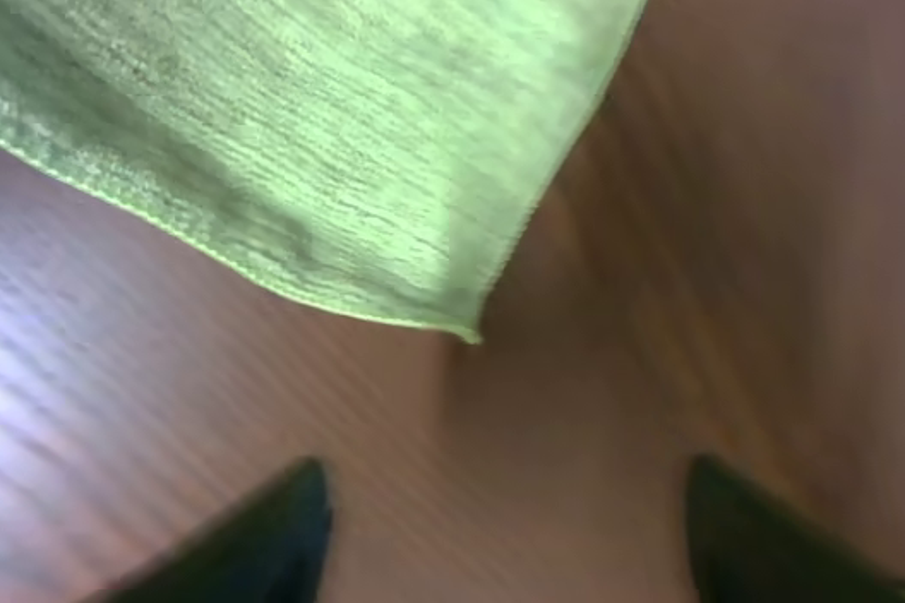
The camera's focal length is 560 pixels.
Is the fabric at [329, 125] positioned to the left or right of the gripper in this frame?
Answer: left
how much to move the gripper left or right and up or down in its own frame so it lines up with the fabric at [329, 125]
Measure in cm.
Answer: left 5.0 centimeters and up 4.8 centimeters
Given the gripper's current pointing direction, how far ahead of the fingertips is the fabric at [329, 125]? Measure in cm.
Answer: 9.4 centimeters
